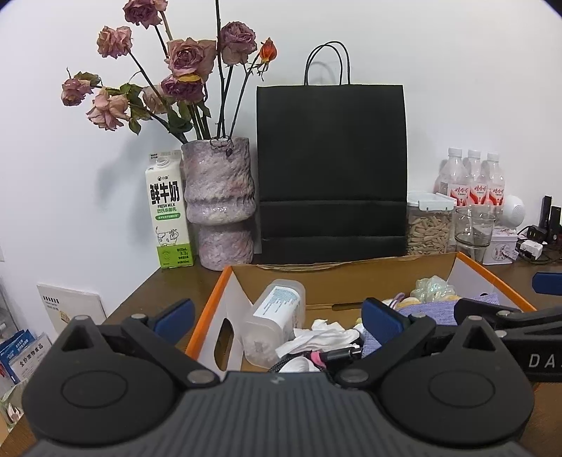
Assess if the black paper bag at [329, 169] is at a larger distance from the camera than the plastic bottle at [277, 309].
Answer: yes
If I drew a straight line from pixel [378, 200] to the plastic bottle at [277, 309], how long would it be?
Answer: approximately 27.6 cm
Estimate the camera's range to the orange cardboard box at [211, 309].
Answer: approximately 23.6 cm
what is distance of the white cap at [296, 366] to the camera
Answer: approximately 17.3 cm
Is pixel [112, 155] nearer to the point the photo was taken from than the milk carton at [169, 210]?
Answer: no
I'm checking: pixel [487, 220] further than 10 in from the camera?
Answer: yes
